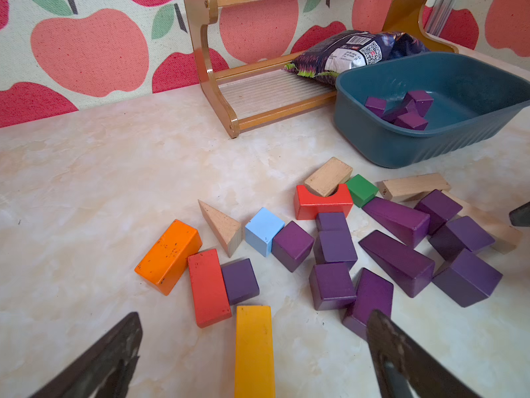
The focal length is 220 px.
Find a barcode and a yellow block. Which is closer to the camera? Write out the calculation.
Barcode: pixel (359, 40), depth ≈ 37.7 cm
Yellow block: pixel (253, 336), depth ≈ 17.6 cm
Depths: 17.6 < 37.7
Closer: yellow block
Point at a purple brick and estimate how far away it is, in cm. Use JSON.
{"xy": [468, 279], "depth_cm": 18.4}
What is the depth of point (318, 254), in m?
0.22
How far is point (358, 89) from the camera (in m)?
0.35
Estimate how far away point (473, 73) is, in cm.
33.4
